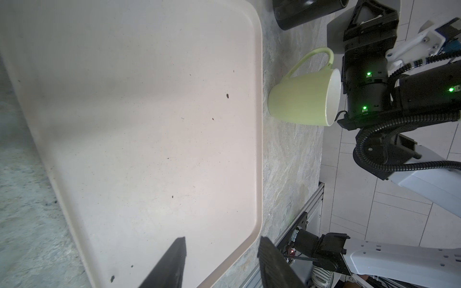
<question>Which way does the handle at <301, 61> travel if it's shoved outward, away from the photo's middle, right or left?
Options: left | right</question>
<answer>right</answer>
<question>Which side edge of the image is the light green mug at <303, 101> not close to, left or right?
Options: right | left</question>
<answer>left</answer>
<question>A puck slides from the light green mug at <303, 101> horizontally toward the left border of the image. Will it go over the image's central vertical line?
Options: no | yes</question>
<answer>yes</answer>
